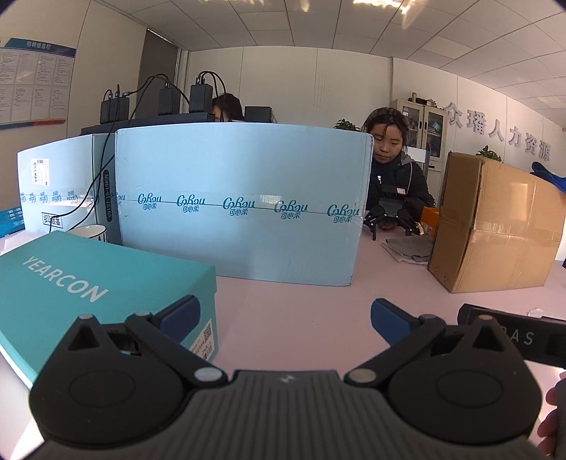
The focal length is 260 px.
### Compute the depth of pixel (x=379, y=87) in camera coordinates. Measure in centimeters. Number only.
326.2

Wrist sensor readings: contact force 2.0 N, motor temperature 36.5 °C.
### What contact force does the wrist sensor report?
The reported contact force is 2.0 N.

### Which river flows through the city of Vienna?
The Danube

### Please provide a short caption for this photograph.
Boxes on a pink table before a gripper

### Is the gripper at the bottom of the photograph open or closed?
The gripper is open.

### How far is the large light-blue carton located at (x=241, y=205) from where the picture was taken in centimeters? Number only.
42.0

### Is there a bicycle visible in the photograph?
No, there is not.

